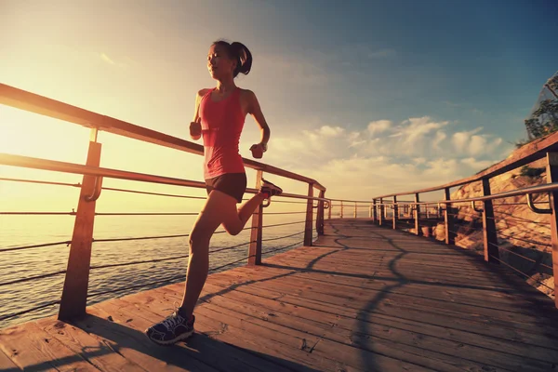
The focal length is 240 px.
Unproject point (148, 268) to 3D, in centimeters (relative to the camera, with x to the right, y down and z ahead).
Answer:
(-834, 525, 1557)

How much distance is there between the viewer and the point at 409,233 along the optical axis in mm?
7328

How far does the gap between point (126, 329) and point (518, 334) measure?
224cm

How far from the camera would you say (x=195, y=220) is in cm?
140

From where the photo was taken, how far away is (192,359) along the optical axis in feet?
3.70

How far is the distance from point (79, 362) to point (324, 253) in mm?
3410

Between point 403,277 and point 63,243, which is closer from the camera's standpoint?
point 63,243

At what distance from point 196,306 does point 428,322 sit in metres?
1.57

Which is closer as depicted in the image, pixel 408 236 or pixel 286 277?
pixel 286 277

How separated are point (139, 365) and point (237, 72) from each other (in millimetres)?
1770

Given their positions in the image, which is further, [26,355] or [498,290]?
[498,290]

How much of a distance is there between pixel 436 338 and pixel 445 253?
3270 mm

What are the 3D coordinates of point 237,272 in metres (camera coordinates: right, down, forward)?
(-0.46, 0.98, 2.74)

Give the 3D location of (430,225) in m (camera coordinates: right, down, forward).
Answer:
(8.28, 2.17, 13.37)

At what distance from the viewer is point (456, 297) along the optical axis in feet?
6.65

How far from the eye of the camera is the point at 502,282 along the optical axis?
2396mm

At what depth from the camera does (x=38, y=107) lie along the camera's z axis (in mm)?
1224

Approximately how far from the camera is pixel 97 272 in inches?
616

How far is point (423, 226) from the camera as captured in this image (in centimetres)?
1238

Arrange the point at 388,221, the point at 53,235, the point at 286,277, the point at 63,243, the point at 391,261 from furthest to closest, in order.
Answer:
the point at 53,235 > the point at 388,221 > the point at 391,261 > the point at 286,277 > the point at 63,243

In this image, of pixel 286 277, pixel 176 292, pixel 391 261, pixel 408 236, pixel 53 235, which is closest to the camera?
pixel 176 292

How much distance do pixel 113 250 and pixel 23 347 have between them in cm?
2737

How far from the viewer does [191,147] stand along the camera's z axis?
7.00 feet
